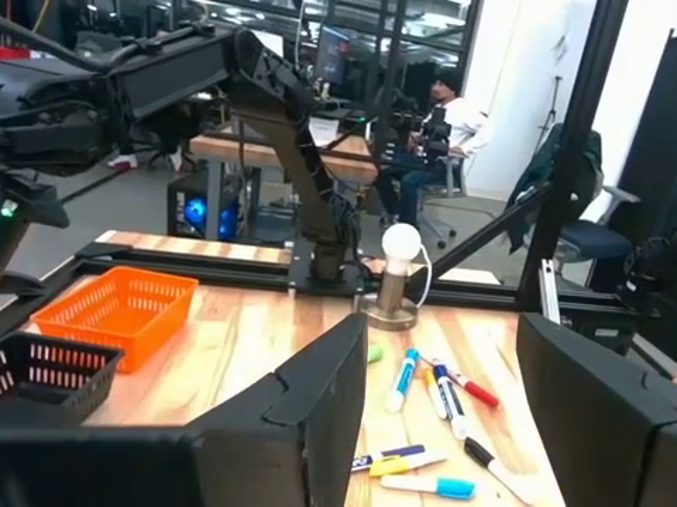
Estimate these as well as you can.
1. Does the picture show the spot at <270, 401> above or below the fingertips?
below
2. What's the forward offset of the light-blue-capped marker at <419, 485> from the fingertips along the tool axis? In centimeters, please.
22.5
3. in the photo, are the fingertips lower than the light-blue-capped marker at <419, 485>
no
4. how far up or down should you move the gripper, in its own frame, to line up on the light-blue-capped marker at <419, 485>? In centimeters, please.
down: 28.3
